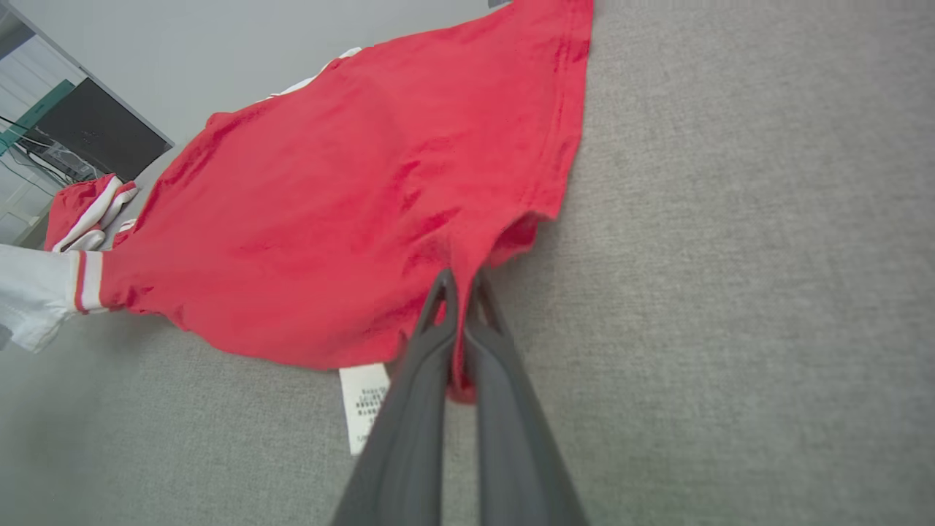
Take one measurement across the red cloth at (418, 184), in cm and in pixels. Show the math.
Actual size ≈ 29.5 cm
Endpoints: (137, 312), (582, 110)
Size in pixels = √((582 − 137)² + (312 − 110)²) = 489 px
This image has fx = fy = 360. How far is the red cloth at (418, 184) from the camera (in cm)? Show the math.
Distance from the camera = focal length × actual size ÷ size in pixels = 360 × 29.5 ÷ 489 = 21.7 cm
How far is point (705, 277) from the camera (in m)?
0.124
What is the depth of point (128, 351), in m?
0.248
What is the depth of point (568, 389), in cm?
12.5
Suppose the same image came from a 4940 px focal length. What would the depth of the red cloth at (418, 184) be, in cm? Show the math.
Distance from the camera = focal length × actual size ÷ size in pixels = 4940 × 29.5 ÷ 489 = 298.0 cm
